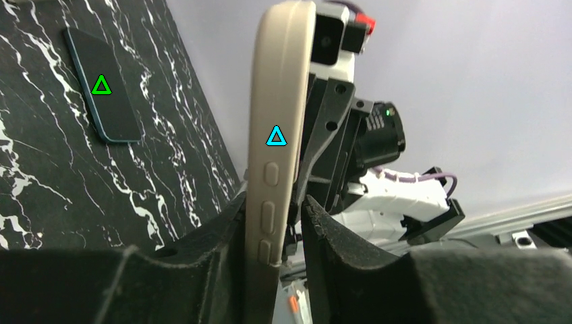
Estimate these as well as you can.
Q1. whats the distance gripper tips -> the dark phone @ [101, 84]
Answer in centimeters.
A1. 33.0

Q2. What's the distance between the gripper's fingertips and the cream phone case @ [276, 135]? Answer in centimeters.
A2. 7.4

